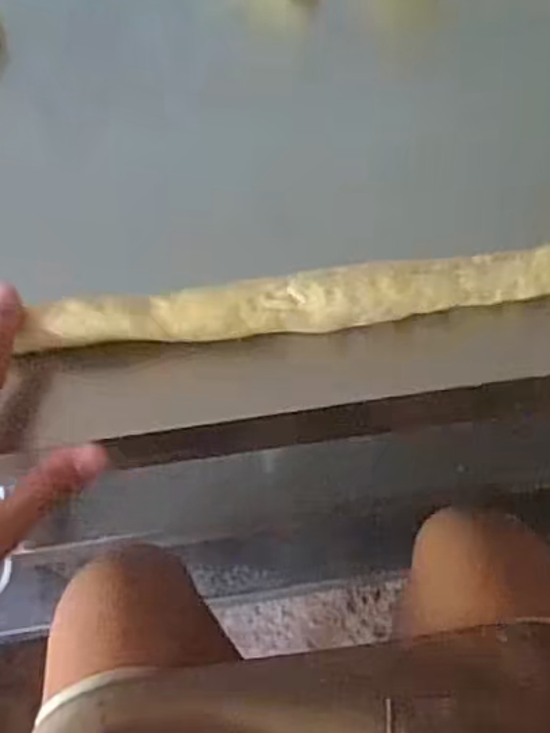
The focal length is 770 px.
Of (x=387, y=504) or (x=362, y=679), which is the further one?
(x=387, y=504)

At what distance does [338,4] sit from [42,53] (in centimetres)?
23.8

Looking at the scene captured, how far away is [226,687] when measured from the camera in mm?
528

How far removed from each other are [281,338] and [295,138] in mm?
291

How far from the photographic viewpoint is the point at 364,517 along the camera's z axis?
3.251 ft

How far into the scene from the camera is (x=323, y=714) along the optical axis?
1.676 feet

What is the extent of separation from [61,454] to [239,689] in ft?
0.791

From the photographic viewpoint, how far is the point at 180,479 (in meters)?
0.950

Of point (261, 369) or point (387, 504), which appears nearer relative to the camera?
point (261, 369)

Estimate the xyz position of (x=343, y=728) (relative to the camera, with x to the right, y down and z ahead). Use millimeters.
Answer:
(47, 251, 501)

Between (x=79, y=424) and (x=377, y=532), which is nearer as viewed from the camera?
(x=79, y=424)

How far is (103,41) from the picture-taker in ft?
2.067

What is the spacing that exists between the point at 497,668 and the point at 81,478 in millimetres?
337

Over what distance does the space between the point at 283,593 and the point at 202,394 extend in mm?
636

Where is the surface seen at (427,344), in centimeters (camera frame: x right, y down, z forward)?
(9.4, -1.2, 46.6)

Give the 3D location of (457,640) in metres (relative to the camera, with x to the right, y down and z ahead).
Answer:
(0.134, 0.202, 0.534)

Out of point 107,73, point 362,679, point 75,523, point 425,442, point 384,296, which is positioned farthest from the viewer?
point 425,442

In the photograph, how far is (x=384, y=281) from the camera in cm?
44.2

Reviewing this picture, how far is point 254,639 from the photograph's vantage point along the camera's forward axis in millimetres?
1141

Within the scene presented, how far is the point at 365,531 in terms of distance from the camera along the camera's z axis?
39.21 inches

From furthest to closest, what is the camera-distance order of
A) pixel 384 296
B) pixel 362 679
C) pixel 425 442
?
pixel 425 442, pixel 362 679, pixel 384 296

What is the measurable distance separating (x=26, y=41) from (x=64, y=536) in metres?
0.466

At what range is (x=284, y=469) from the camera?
971 millimetres
